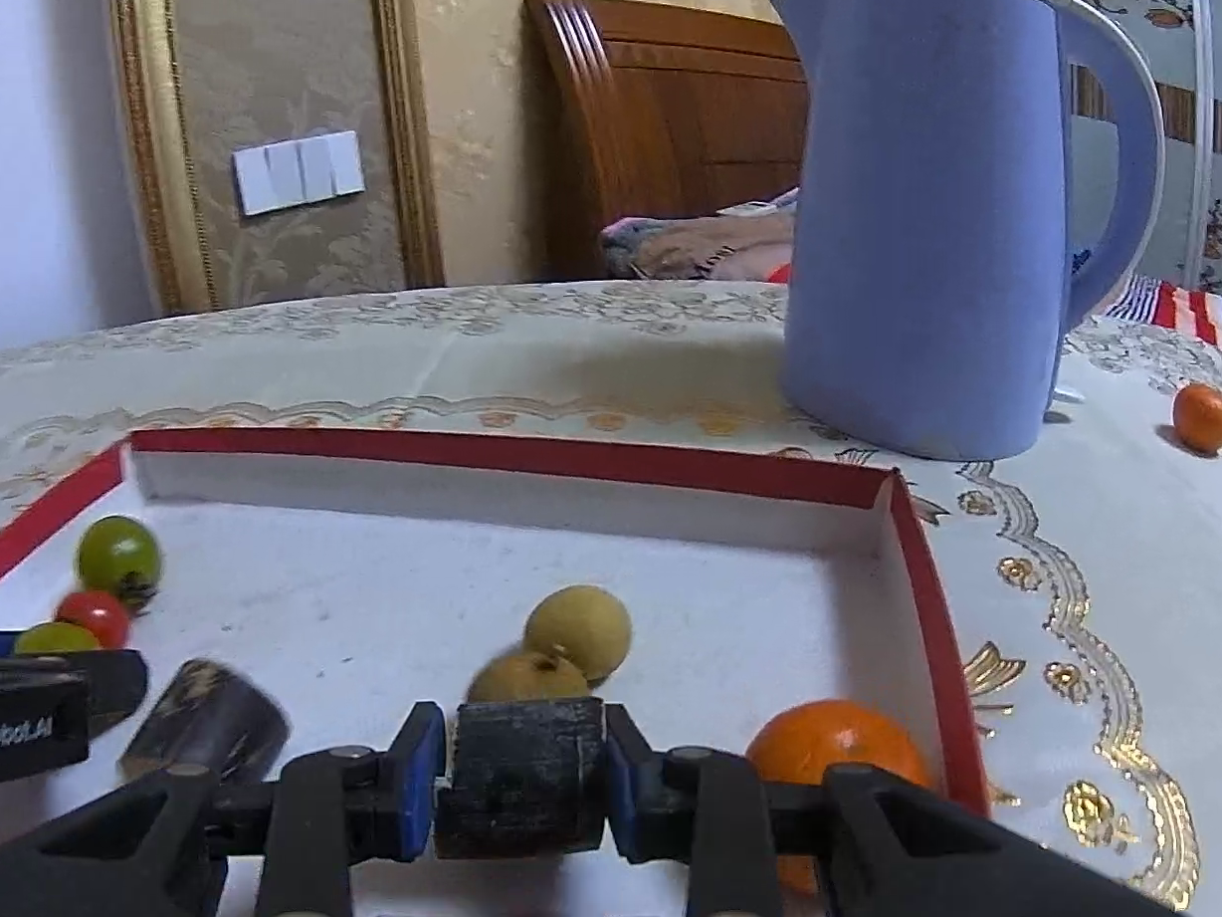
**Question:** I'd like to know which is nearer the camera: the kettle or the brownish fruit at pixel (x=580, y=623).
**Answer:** The brownish fruit is nearer the lens.

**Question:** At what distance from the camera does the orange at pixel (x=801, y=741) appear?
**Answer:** Close to 0.144 m.

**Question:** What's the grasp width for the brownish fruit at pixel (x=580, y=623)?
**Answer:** Best guess: 0.027 m.

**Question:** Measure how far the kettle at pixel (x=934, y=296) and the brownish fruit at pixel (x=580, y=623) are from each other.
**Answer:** About 0.227 m apart.

